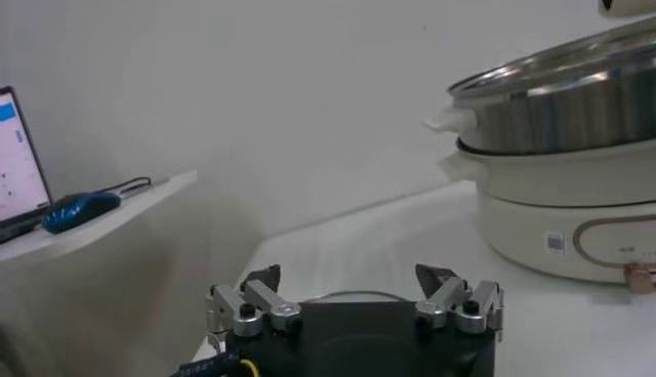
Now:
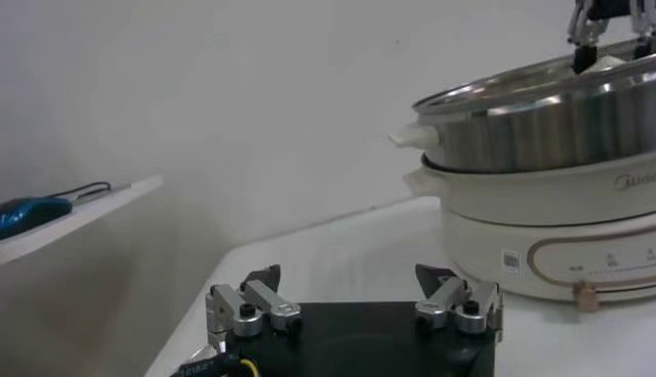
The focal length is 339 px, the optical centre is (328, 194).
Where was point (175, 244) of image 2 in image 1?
[211, 236]
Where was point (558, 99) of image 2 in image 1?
[605, 76]
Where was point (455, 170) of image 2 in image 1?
[493, 153]
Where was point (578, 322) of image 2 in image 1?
[630, 303]
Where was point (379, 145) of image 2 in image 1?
[409, 133]
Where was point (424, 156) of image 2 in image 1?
[459, 140]
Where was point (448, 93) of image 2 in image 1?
[483, 75]
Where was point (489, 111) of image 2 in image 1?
[530, 91]
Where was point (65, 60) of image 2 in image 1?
[103, 63]
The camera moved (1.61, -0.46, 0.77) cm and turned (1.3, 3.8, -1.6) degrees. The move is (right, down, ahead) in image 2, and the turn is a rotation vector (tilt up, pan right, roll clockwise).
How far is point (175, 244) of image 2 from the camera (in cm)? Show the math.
Match in image 1: (211, 236)
Lens distortion: small
With the camera's turn undone = (211, 236) rotated by (-1.3, -3.8, 1.6) degrees = (184, 241)
Shift in x = 184 - 175 = 9 px, too small to triangulate
Estimated depth ≈ 78.5 cm
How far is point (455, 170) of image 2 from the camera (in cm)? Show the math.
Match in image 1: (493, 153)
Lens distortion: small
With the camera's turn undone = (493, 153) rotated by (-1.3, -3.8, 1.6) degrees = (467, 166)
Shift in x = 467 - 455 = 12 px
Pixels from centre = 467 - 328 = 139 px
Depth = (focal length × move right - pixels from centre × move ahead) / shift = (339 × 1.61 - 139 × 0.77) / 12 = (545.79 - 107.03) / 12 = 438.76 / 12 = 36.6 cm
